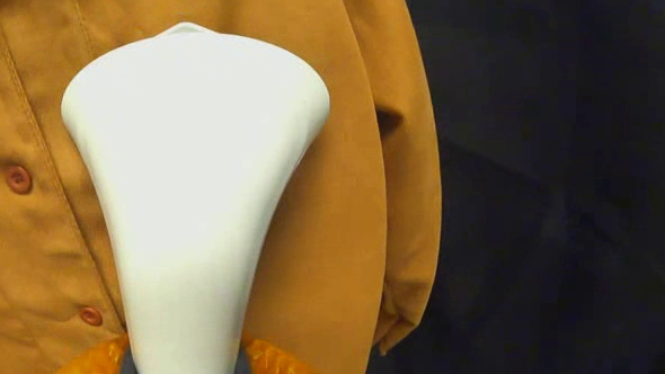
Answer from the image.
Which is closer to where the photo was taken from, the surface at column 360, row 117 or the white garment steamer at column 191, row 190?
the white garment steamer at column 191, row 190

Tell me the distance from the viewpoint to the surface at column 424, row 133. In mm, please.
about 231 mm

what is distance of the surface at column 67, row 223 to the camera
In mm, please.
about 147 mm

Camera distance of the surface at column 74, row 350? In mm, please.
about 173 mm

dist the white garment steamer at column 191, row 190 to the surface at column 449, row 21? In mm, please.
about 587 mm

